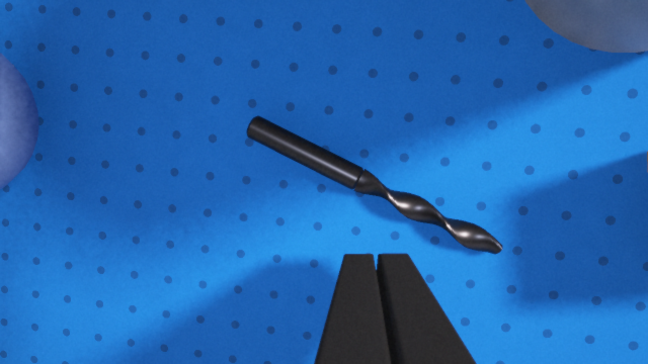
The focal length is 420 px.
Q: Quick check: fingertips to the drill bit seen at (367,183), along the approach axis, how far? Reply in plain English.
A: 1.6 centimeters forward.
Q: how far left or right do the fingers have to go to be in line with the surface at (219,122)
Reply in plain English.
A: About 3.6 centimeters to the left, I think.
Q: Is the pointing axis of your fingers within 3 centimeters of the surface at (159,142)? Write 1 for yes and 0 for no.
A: 0
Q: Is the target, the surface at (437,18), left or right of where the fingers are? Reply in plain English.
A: I'd say right.
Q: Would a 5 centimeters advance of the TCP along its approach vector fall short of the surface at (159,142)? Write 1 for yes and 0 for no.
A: 0
